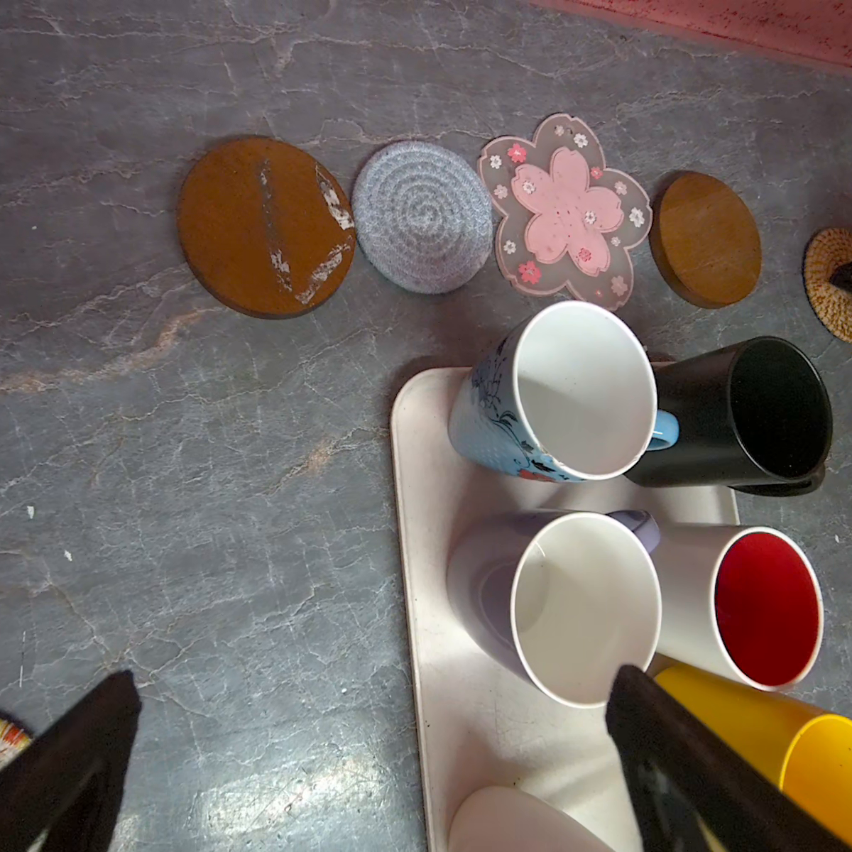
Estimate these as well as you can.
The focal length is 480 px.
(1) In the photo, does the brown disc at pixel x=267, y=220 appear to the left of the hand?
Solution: yes
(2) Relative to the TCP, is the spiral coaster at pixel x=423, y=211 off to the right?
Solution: yes
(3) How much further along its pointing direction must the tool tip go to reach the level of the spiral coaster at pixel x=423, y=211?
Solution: 30.0 cm.
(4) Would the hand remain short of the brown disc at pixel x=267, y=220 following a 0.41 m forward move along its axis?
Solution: no
